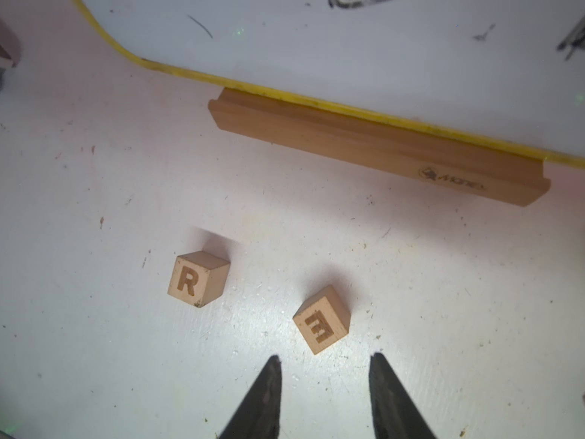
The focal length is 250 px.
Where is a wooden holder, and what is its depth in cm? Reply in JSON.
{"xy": [377, 148], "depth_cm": 14.6}
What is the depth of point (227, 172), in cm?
21.6
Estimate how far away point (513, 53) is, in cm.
10.3
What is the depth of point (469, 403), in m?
0.193
